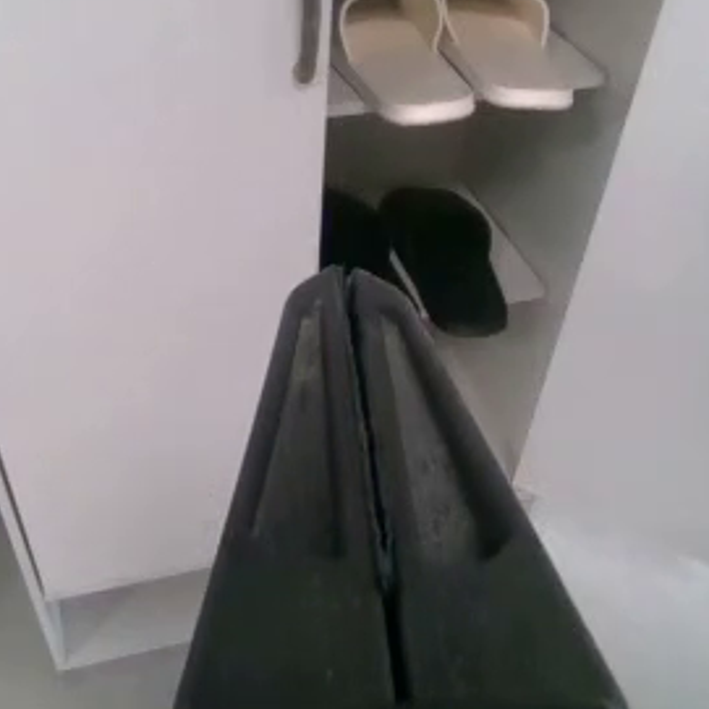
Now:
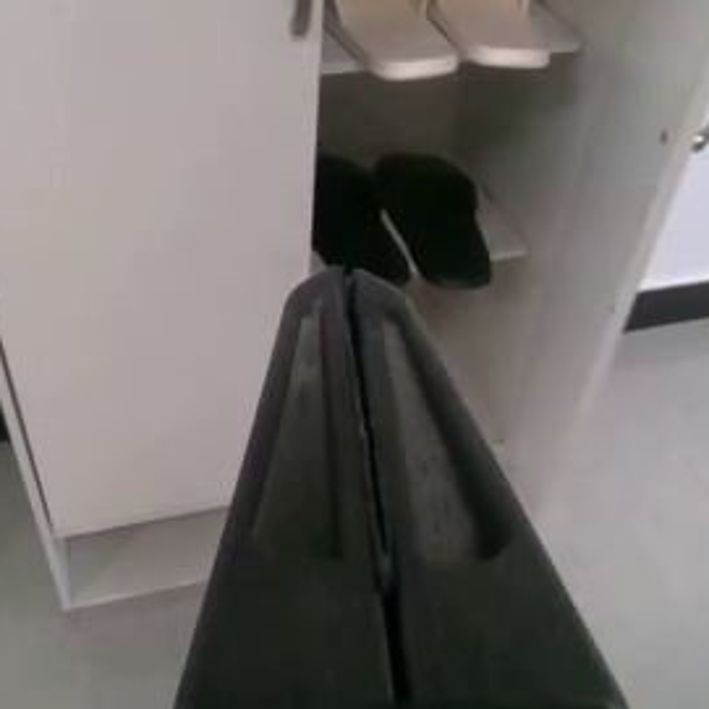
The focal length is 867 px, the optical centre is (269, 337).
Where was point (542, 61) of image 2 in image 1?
[565, 102]
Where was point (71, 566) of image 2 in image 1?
[65, 626]
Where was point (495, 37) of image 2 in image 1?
[513, 77]
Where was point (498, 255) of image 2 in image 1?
[514, 297]
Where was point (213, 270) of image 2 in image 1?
[212, 327]
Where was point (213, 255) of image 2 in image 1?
[212, 311]
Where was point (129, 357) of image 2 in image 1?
[123, 417]
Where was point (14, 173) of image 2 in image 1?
out of view
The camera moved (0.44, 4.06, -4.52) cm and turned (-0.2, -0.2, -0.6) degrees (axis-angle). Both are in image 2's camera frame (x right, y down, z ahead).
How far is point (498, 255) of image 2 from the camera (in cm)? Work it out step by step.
Same point in image 1: (514, 297)
Lens distortion: small
Corrected for the turn = (514, 297) rotated by (0.2, 0.2, 0.6) degrees = (518, 297)
Parallax in y = 297 − 255 = 42 px
Pixels from centre = 297 − 337 = -40 px
Depth = (focal length × move down − pixels from centre × move ahead) / parallax = (867 × 4.06 − (-40) × (-4.52)) / 42 = (3520.02 − 180.8) / 42 = 3339.22 / 42 = 79.5 cm
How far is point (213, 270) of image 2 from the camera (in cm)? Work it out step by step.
Same point in image 1: (212, 327)
Lens distortion: small
Corrected for the turn = (212, 327) rotated by (0.2, 0.2, 0.6) degrees = (215, 323)
Parallax in y = 323 − 270 = 53 px
Pixels from centre = 323 − 337 = -14 px
Depth = (focal length × move down − pixels from centre × move ahead) / parallax = (867 × 4.06 − (-14) × (-4.52)) / 53 = (3520.02 − 63.28) / 53 = 3456.74 / 53 = 65.2 cm
